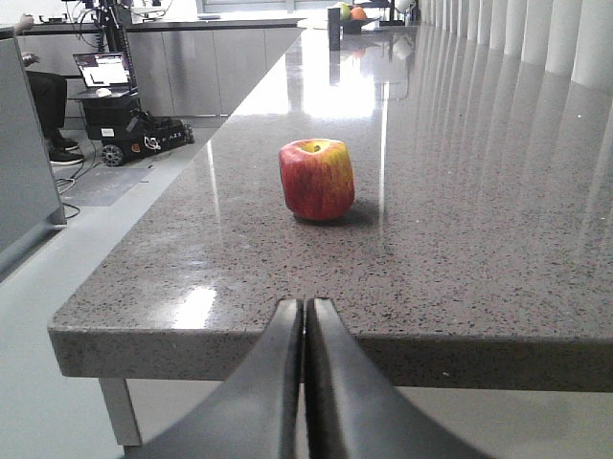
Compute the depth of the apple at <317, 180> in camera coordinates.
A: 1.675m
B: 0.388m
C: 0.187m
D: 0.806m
B
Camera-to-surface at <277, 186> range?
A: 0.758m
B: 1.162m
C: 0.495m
C
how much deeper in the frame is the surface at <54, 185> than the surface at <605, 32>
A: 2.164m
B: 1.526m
B
